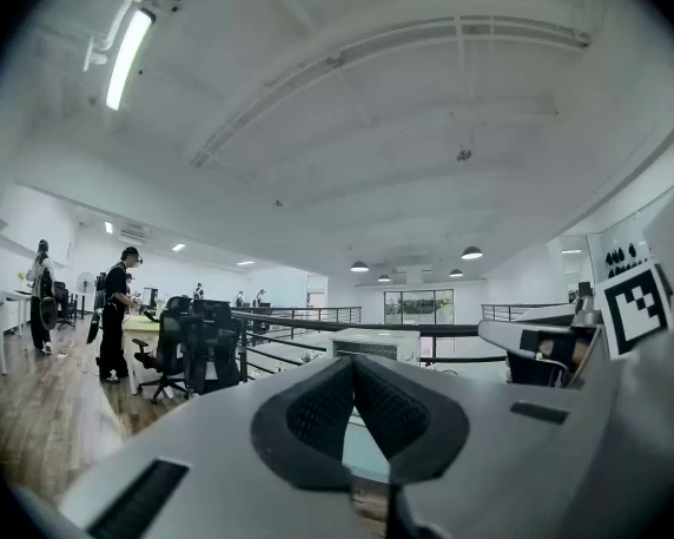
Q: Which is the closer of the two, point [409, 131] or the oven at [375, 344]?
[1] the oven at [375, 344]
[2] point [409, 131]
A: [1] the oven at [375, 344]
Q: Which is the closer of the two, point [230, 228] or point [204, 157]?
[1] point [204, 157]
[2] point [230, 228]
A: [1] point [204, 157]
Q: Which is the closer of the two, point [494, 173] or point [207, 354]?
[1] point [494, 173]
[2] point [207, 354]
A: [2] point [207, 354]
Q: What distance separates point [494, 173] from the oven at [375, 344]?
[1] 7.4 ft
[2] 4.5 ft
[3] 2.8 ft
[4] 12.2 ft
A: [4] 12.2 ft
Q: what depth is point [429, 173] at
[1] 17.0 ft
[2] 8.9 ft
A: [2] 8.9 ft
